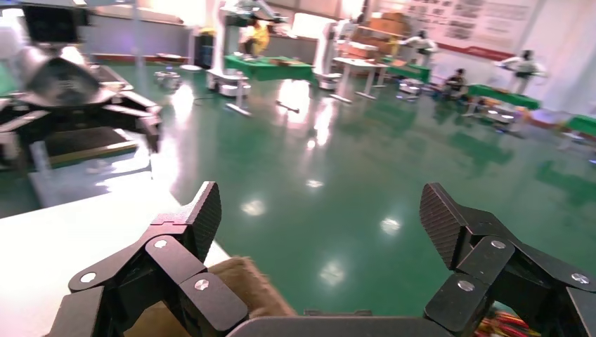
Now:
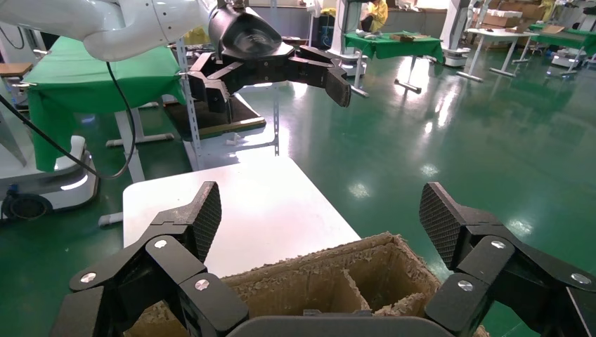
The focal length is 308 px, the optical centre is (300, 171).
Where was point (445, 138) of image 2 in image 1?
[325, 154]
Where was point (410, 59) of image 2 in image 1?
[289, 81]
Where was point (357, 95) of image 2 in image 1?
[241, 116]
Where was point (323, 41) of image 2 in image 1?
[205, 60]
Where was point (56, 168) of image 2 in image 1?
out of view
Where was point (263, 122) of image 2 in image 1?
[134, 147]
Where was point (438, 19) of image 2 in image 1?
[312, 47]
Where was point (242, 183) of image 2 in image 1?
[102, 218]
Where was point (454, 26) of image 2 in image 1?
[325, 54]
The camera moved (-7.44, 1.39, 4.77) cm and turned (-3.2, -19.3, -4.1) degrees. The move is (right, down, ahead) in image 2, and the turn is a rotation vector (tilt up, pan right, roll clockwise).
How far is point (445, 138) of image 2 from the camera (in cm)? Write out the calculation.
In image 1: (325, 154)
Lens distortion: small
With the camera's turn undone = (325, 154) rotated by (3.2, 19.3, 4.1) degrees = (439, 140)
Disparity in x = 439 − 445 = -6 px, too small to triangulate
Depth by eye ≈ 294.2 cm
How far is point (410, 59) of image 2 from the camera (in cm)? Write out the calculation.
In image 1: (289, 81)
Lens distortion: small
With the camera's turn undone = (289, 81) rotated by (3.2, 19.3, 4.1) degrees = (404, 60)
Disparity in x = 404 − 410 = -6 px, too small to triangulate
Depth by eye ≈ 556.5 cm
